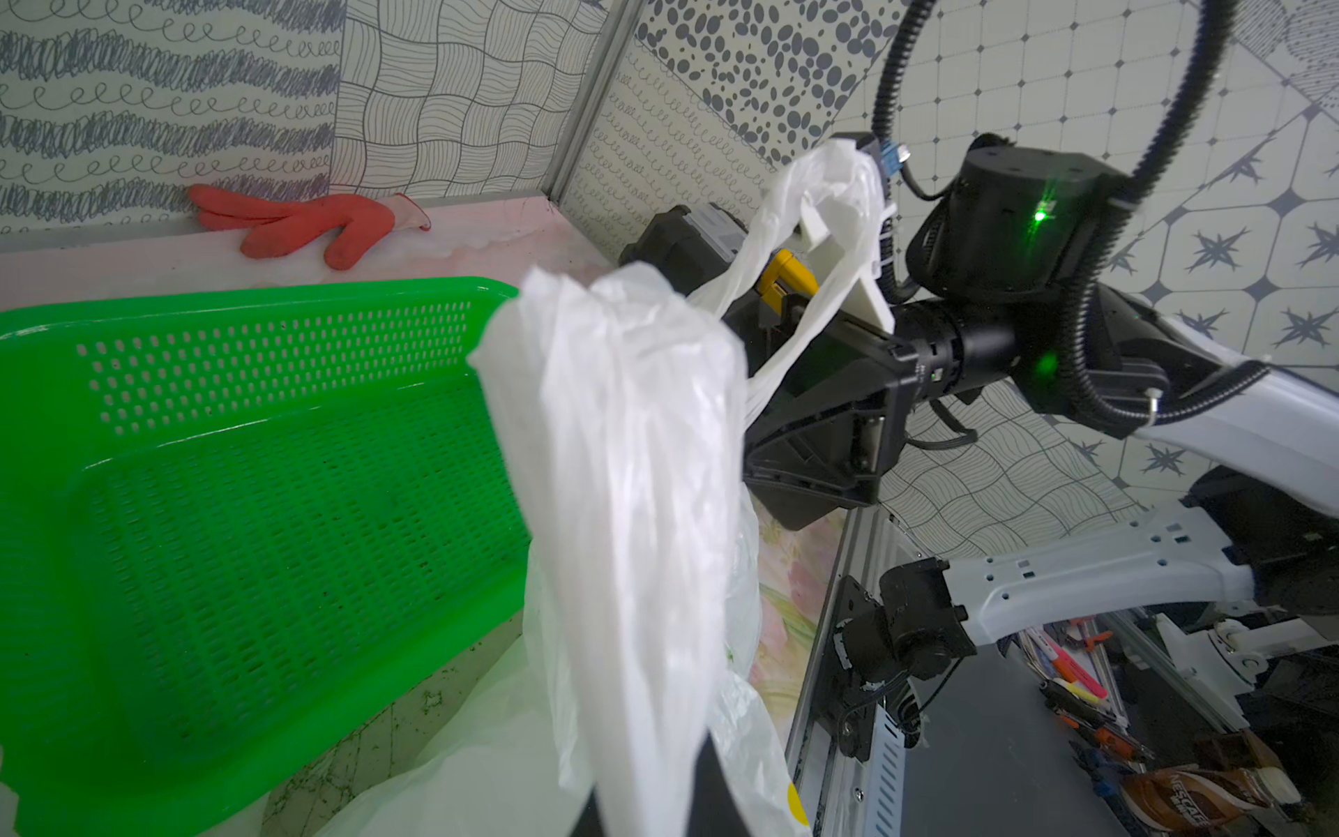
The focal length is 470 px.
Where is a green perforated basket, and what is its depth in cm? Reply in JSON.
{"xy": [262, 530], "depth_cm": 32.2}
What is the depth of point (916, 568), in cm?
47.5
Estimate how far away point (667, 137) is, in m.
0.740
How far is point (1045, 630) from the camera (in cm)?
80.7
